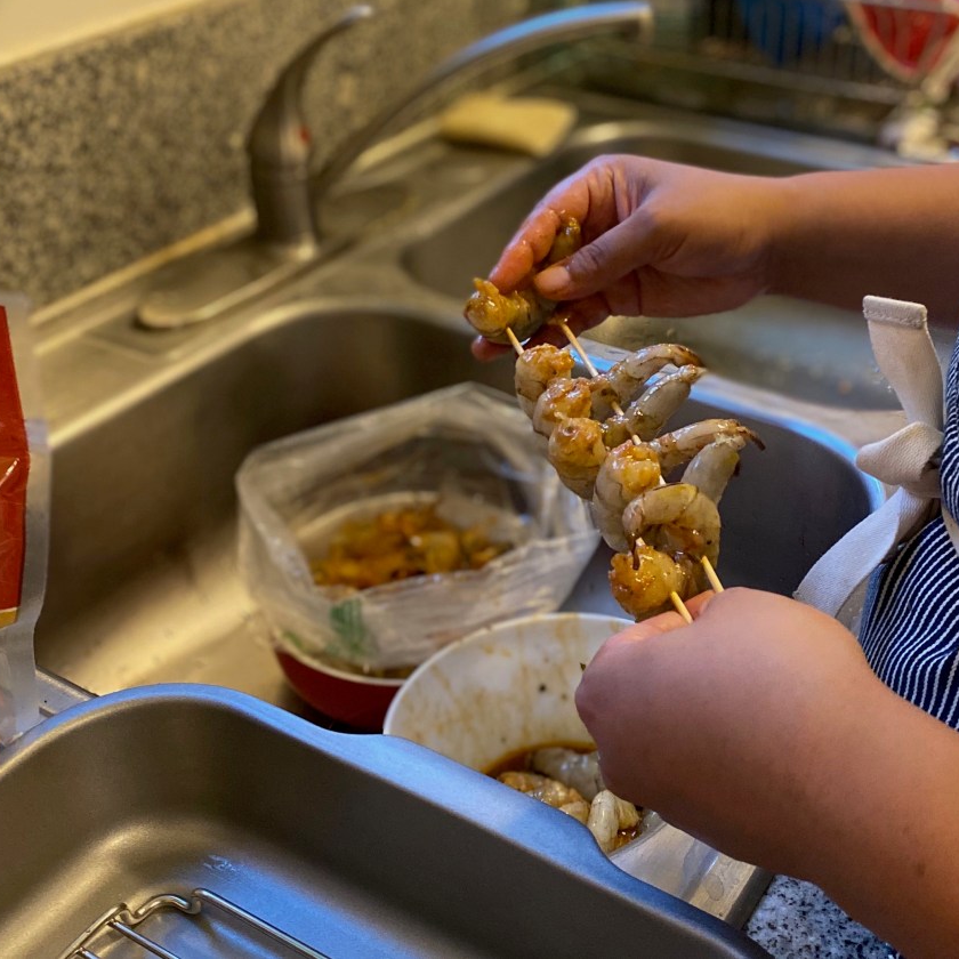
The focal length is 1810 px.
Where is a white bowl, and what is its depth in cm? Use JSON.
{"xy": [501, 690], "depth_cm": 98.5}
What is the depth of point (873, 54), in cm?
142.0
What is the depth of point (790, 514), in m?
0.887
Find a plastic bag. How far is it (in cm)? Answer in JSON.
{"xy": [393, 476], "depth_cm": 119.3}
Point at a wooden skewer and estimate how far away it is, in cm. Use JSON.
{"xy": [663, 481], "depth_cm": 82.1}
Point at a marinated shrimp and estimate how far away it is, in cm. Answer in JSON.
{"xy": [654, 465], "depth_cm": 77.0}
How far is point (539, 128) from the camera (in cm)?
145.7
